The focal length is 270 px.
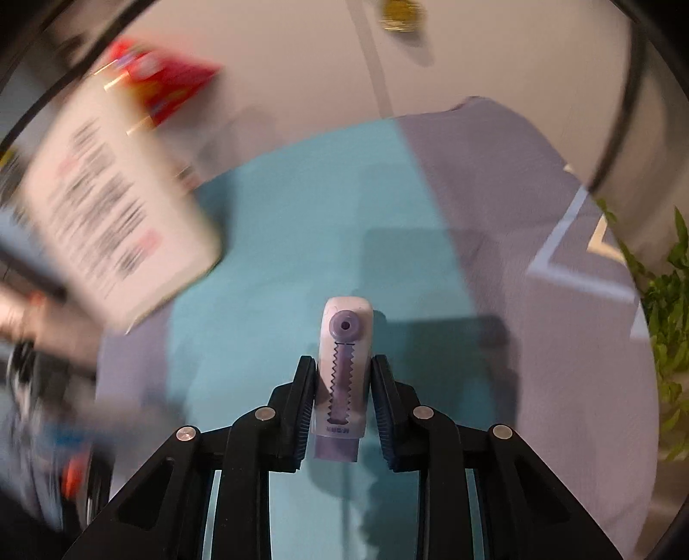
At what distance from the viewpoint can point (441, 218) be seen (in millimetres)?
179

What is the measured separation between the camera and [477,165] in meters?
0.188

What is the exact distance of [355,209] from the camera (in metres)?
0.204

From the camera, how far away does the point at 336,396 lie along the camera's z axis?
4.05 inches

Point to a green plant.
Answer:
(667, 293)

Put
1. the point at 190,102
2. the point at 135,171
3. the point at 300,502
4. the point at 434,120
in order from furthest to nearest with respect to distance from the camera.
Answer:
the point at 190,102
the point at 434,120
the point at 135,171
the point at 300,502

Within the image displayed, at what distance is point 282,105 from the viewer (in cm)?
36.3

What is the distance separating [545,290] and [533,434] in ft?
0.298

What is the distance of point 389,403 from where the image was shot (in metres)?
0.080

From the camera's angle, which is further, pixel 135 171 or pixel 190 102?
pixel 190 102

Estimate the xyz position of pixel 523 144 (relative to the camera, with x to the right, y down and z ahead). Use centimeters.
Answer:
(17.9, -14.8, 18.4)

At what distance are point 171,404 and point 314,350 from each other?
0.144 meters

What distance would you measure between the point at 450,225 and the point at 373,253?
59 millimetres

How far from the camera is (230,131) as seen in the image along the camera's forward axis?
398 millimetres

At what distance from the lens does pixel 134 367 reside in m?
0.211

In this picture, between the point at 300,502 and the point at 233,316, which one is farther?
the point at 233,316

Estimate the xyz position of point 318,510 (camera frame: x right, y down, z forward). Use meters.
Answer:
(-0.015, 0.133, 0.124)

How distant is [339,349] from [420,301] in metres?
0.075
